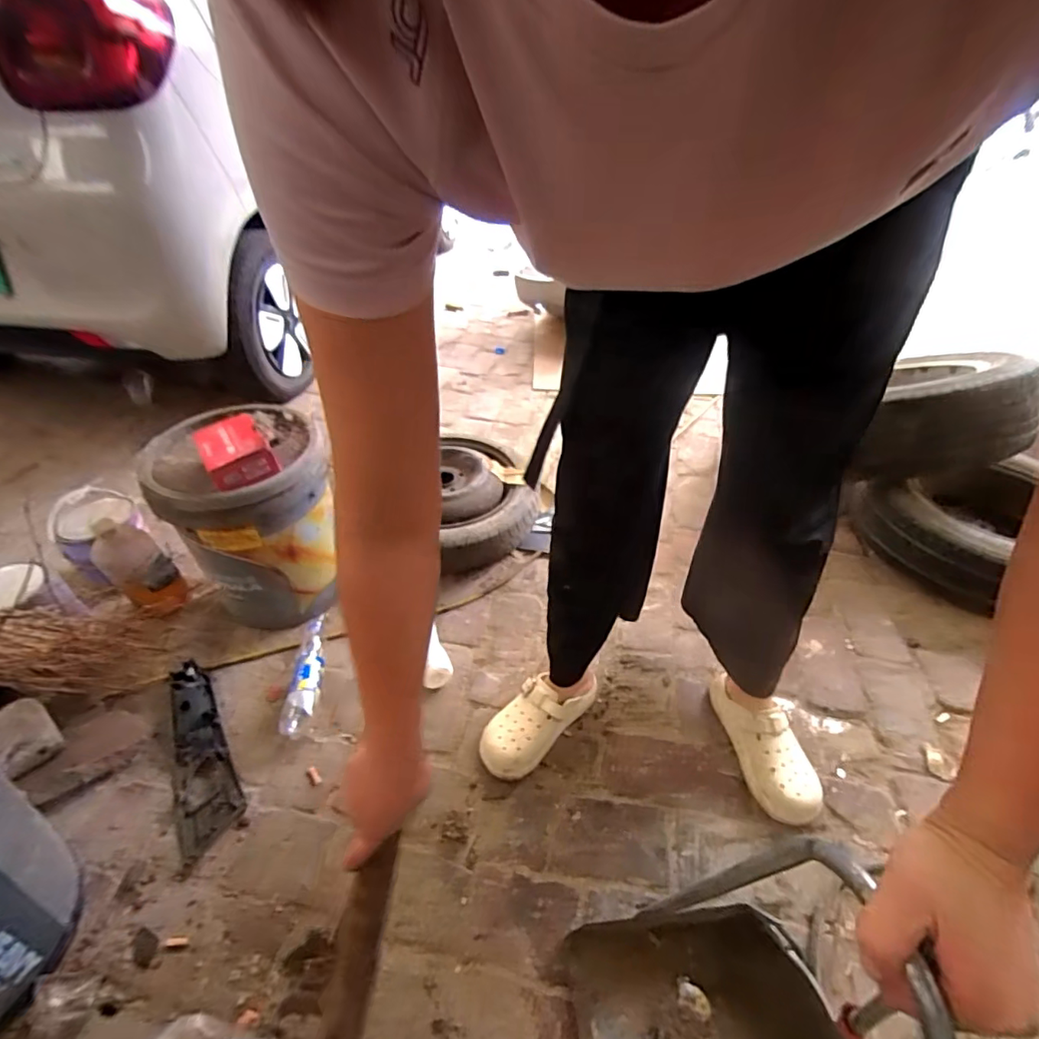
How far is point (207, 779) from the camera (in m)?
0.86
